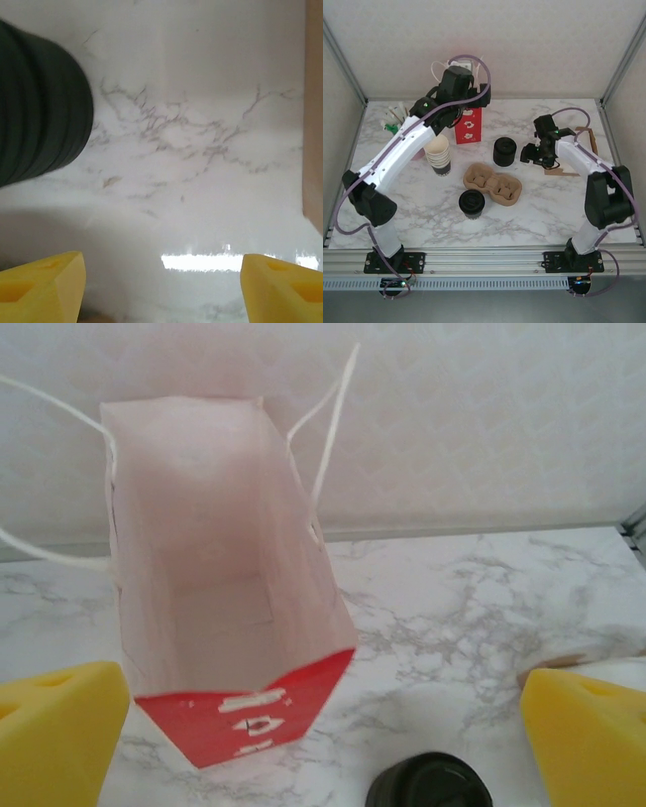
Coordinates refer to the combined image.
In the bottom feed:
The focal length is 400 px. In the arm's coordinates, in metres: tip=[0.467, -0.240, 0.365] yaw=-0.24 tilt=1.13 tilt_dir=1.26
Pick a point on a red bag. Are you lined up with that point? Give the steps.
Red bag: at (216, 584)
Where the gripper would land if it went straight down: (273, 799)
Error right in the picture ≈ -0.092 m
Error up in the picture ≈ 0.232 m
Picture right, in the arm's axes = (cos(yaw), sin(yaw)) = (cos(-0.24), sin(-0.24)) = (0.971, -0.238)
Picture up, in the arm's axes = (-sin(yaw), cos(yaw)) = (0.238, 0.971)
Move = error right × picture right + error up × picture up = -0.092 × (0.971, -0.238) + 0.232 × (0.238, 0.971) = (-0.034, 0.247) m
New position = tip + move = (0.467, -0.240) + (-0.034, 0.247) = (0.433, 0.007) m
Length of the move = √((-0.034)² + 0.247²) = 0.249 m
Lined up (within 0.02 m)? 0.249 ≥ 0.02, so no
